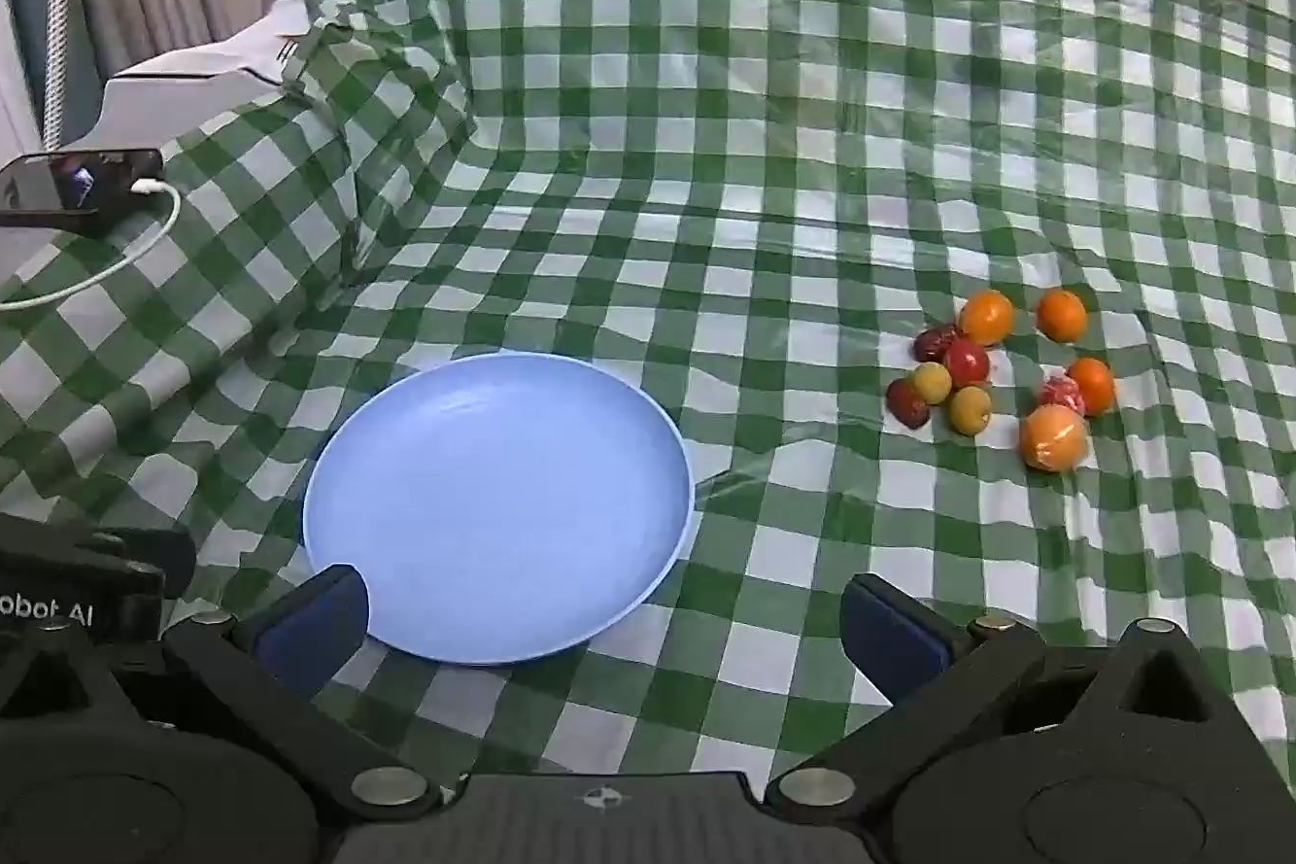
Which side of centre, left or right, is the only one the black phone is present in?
left

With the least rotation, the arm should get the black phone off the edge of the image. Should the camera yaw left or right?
right

